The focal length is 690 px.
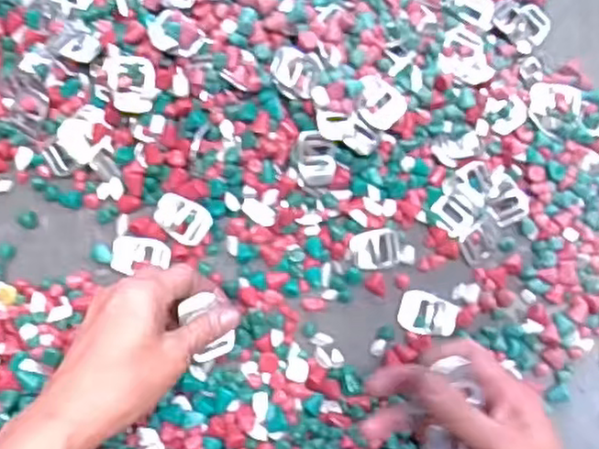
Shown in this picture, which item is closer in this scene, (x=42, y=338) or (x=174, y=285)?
(x=174, y=285)

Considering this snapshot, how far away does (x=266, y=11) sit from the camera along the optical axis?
0.481m

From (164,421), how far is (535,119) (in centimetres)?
35.8

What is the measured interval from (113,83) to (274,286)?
0.597ft

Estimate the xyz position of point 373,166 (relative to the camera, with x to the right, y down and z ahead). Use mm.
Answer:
(55, -43, 515)

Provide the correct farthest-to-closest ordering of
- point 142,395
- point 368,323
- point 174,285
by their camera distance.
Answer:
point 368,323 → point 174,285 → point 142,395

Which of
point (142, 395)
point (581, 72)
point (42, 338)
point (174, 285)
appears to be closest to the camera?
point (142, 395)

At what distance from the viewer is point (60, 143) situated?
1.631 ft

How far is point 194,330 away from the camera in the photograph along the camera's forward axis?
39.0 centimetres

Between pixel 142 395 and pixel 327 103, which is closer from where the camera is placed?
pixel 142 395

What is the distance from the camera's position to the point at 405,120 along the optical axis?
0.517 metres

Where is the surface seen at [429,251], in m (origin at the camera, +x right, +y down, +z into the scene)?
(0.098, 0.020, 0.523)

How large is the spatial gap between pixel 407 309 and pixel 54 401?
0.270 m

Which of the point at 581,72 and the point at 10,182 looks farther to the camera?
the point at 581,72

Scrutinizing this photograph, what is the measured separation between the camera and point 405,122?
51.7 centimetres

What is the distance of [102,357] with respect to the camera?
0.344 meters

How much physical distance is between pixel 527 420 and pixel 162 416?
9.01 inches

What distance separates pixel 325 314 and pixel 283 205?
85mm

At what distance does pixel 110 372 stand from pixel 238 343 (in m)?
0.154

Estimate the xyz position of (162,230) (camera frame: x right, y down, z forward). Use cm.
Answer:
(-9.9, 0.4, 49.9)

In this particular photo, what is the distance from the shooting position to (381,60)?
512 mm

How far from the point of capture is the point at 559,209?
0.532 metres

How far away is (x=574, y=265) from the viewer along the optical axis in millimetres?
525
